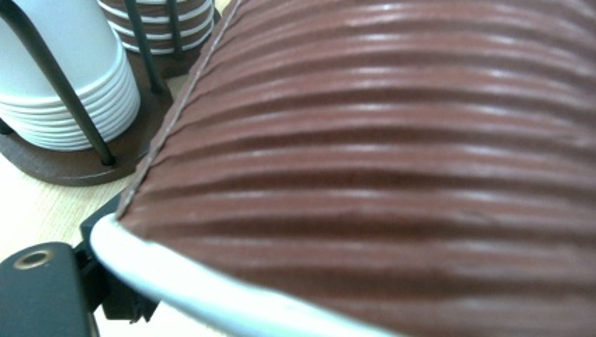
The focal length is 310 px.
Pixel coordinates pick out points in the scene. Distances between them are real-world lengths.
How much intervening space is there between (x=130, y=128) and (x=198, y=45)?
9.1cm

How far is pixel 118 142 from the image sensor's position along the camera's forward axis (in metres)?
0.197

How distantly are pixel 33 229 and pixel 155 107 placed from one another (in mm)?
103

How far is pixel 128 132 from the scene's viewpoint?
0.661 feet

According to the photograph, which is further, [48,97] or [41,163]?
[41,163]

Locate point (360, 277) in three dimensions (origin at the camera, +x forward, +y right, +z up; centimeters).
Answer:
(5.2, 1.1, -1.9)

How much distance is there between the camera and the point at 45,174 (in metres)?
0.180

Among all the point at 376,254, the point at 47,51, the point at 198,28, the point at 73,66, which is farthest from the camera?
the point at 198,28

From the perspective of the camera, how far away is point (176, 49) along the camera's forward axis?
9.15 inches

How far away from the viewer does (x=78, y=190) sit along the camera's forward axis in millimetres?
189

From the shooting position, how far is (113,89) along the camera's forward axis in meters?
0.175

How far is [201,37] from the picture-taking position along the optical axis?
245mm

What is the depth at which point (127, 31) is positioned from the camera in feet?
0.716

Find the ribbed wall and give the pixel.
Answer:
(392, 162)

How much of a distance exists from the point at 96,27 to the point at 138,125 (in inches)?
2.68

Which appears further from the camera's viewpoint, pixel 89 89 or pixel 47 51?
pixel 89 89

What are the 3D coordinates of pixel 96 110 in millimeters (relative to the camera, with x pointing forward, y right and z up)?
(172, -114, 33)

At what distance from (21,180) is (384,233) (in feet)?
0.746
